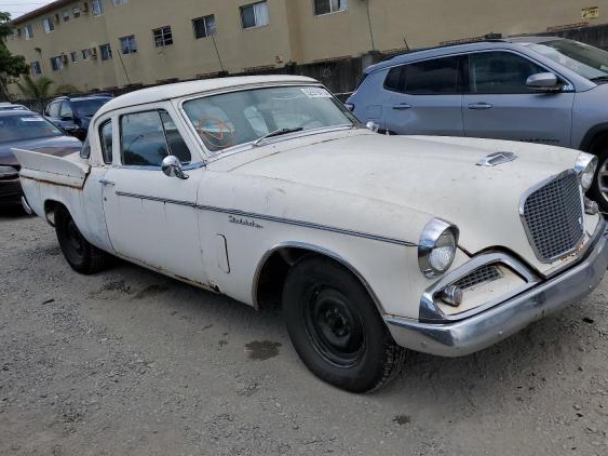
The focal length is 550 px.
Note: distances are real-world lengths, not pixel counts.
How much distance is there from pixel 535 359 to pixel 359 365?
1054 mm

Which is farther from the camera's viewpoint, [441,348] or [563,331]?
[563,331]

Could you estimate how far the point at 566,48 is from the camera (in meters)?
5.92

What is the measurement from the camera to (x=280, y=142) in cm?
378

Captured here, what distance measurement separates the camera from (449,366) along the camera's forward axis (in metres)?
3.17

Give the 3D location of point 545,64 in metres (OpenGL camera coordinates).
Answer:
(2.47, 1.67, -5.51)

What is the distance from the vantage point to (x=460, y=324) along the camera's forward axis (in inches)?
94.1

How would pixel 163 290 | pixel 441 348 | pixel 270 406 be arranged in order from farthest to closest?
pixel 163 290
pixel 270 406
pixel 441 348

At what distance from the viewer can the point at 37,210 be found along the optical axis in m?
5.91

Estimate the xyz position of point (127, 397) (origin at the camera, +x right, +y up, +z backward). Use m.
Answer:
(-1.04, -1.00, -3.26)

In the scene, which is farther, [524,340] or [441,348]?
[524,340]

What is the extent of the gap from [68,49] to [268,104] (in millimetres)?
33457

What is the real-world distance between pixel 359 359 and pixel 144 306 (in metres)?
2.30

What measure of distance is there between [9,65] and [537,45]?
31.0 m

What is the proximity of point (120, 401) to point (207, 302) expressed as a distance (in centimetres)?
134

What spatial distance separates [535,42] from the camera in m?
5.85

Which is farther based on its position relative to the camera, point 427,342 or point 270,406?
point 270,406

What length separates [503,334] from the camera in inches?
97.6

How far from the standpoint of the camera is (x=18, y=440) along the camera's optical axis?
117 inches

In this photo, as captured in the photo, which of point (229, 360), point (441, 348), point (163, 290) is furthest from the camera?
point (163, 290)

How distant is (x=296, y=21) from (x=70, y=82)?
19999mm

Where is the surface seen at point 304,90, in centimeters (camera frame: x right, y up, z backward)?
(0, 110, -437)

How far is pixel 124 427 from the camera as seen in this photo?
2981 millimetres
